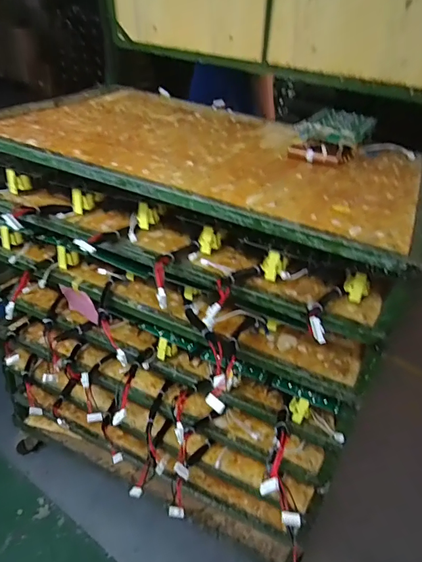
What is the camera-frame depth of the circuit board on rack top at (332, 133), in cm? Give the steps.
Edges: (293, 125), (375, 125)
Physical size across the line of sight: about 17.1 cm
Apparent size = 375 - 293 = 82 px
Focal length: about 420 px
Depth = focal length * physical size / apparent size = 420 * 17.1 / 82 = 87.6 cm
